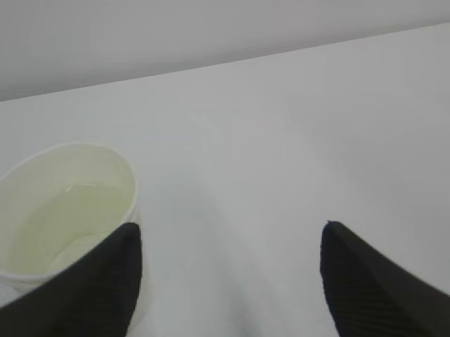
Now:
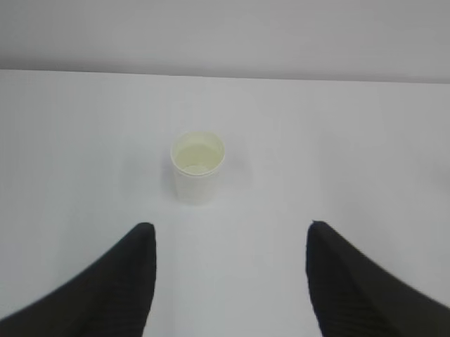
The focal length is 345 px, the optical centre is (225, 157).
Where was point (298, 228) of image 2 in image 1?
hidden
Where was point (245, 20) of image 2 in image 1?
out of view
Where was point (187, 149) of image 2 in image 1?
[54, 210]
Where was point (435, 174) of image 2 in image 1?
out of view
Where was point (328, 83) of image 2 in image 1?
[296, 57]
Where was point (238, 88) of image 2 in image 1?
[163, 91]
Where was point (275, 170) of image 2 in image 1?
[271, 201]
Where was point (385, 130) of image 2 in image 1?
[411, 94]
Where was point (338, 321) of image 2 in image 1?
on the gripper
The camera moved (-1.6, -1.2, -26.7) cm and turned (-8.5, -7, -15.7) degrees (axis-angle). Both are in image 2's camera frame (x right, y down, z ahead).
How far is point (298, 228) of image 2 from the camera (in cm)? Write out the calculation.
Match in image 1: hidden, so can't triangulate
Depth ≈ 46.1 cm
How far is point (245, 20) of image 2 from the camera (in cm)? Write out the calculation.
Match in image 1: out of view, so can't triangulate
Depth ≈ 60.1 cm
